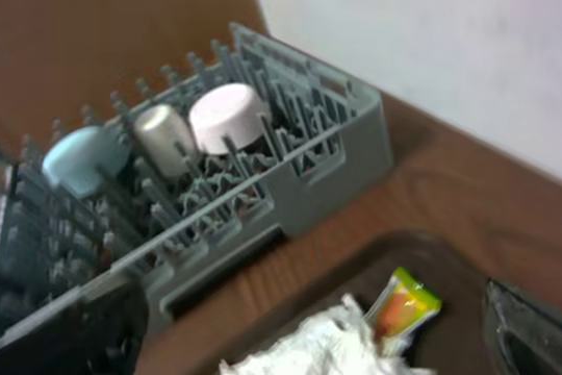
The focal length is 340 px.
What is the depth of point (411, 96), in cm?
50.3
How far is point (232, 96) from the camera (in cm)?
46.9
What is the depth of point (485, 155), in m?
0.40
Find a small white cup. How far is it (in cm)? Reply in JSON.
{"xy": [225, 113], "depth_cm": 44.5}
